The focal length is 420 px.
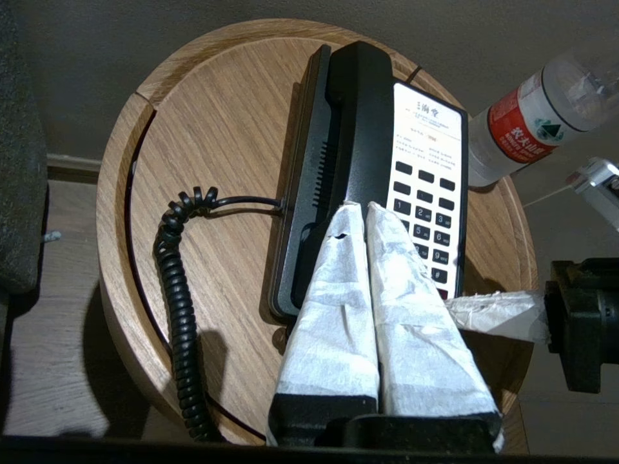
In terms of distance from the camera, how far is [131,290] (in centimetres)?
25.9

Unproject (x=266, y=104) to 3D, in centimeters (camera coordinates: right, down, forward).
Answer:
(-3.6, -10.9, 35.9)

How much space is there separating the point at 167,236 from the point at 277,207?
9.0 cm

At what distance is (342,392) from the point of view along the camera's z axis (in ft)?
0.226

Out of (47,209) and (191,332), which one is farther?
(47,209)

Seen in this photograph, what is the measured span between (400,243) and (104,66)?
58.8cm

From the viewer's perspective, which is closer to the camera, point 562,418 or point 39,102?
point 39,102

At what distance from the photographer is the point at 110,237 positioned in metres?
0.264

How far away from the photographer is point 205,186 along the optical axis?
30.8 centimetres

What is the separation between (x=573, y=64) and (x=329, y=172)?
205 millimetres

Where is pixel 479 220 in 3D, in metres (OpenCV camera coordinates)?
(0.174, -0.012, 0.425)

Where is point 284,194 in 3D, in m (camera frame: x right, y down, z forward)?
(-0.018, -0.027, 0.308)

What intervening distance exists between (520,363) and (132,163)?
36.7 cm

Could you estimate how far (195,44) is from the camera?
13.37 inches

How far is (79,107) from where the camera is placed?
65.3 centimetres

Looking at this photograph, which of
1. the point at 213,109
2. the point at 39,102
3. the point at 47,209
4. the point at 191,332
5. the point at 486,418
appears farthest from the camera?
the point at 47,209

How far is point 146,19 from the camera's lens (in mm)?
494

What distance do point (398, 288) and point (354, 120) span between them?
207 mm

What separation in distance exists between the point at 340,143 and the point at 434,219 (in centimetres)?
10.6

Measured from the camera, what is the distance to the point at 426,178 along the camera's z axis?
0.337 m

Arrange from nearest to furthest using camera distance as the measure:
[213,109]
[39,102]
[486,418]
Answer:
[486,418], [213,109], [39,102]

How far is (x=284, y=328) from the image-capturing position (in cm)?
29.5

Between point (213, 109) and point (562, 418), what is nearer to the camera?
point (213, 109)
